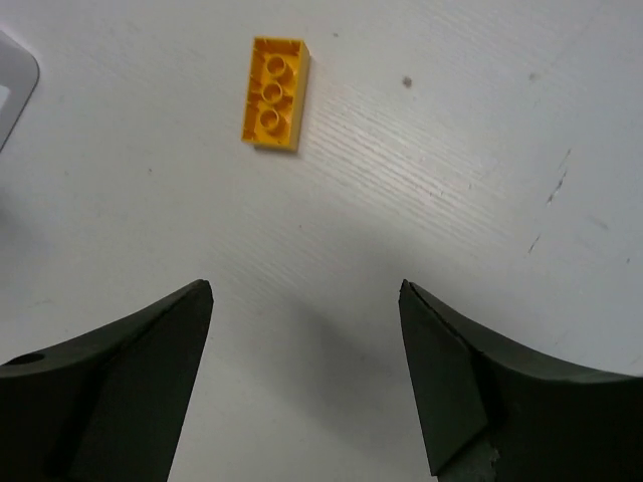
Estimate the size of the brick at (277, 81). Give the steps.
Actual span ≈ 6.6 cm
Edges: (269, 148), (283, 38)
Span in pixels = √((283 − 269)² + (148 − 38)²) = 111 px
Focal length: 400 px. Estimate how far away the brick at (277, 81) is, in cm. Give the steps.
Distance from the camera = focal length × actual span / span in pixels = 400 × 6.6 / 111 = 23.8 cm
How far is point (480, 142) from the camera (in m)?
0.241
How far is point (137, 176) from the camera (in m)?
0.285
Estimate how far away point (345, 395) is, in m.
0.269
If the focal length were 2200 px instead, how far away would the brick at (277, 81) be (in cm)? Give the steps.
Distance from the camera = focal length × actual span / span in pixels = 2200 × 6.6 / 111 = 130.8 cm
